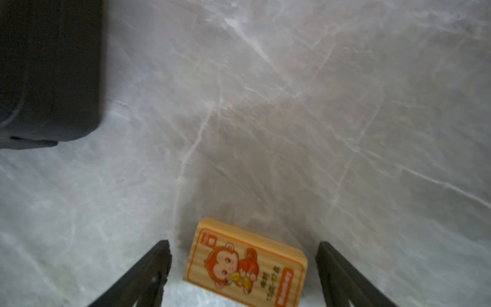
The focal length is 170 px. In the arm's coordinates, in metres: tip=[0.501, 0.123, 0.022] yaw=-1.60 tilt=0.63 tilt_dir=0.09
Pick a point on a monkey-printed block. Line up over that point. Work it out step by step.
Monkey-printed block: pixel (247, 263)
Spot straight below the gripper: (244, 251)
Gap right in the image ≈ 0.001 m
Gap up in the image ≈ -0.003 m
Image right, in the arm's axes = (cos(yaw), sin(yaw)) = (cos(-1.60), sin(-1.60)) = (-0.029, -1.000)
Image up, in the arm's axes = (-sin(yaw), cos(yaw)) = (1.000, -0.029)
Move = gap right * image right + gap up * image up = 0.001 * (-0.029, -1.000) + (-0.003) * (1.000, -0.029) = (-0.003, -0.001) m
Goal = tip + move = (0.501, 0.123) + (-0.003, -0.001) = (0.498, 0.122) m
Distance to move = sqrt((-0.003)^2 + (-0.001)^2) = 0.003 m
Lined up before the move (within 0.02 m)? 0.003 < 0.02, so yes
